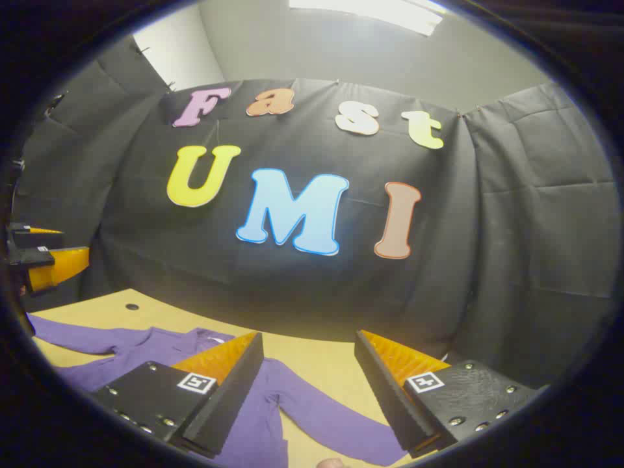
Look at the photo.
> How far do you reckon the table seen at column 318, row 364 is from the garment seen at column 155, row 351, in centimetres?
44.6
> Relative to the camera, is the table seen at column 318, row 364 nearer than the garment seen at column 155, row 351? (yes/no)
No
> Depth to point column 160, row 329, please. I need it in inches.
17.1
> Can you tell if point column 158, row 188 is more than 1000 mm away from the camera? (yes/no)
No
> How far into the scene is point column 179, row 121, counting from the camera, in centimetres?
75.7
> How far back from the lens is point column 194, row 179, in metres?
0.715
